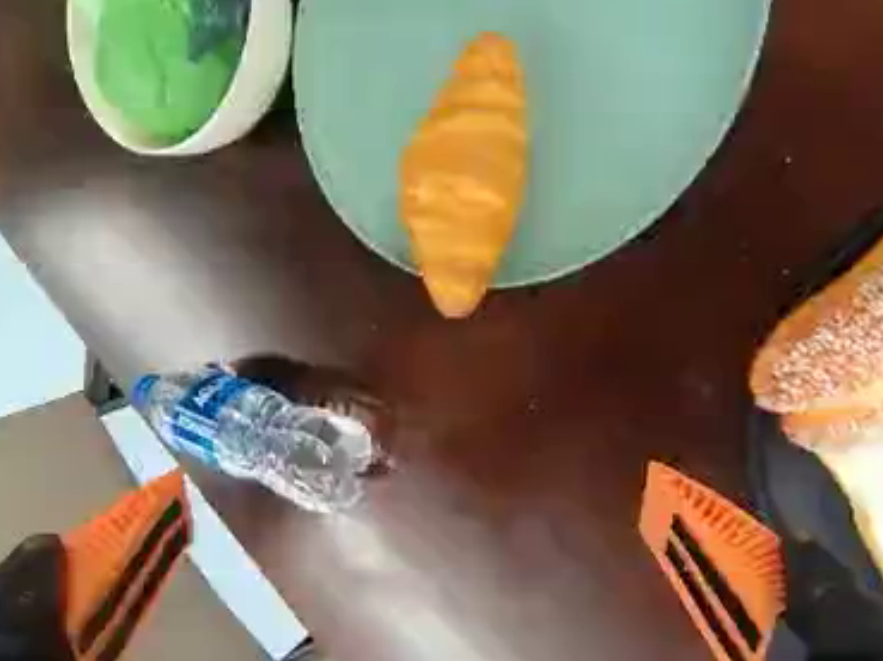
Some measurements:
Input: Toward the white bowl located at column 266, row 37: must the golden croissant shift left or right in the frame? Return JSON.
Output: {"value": "left"}
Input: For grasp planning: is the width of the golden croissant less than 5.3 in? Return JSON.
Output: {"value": true}
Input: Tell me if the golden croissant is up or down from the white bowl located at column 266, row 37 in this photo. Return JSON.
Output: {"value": "down"}
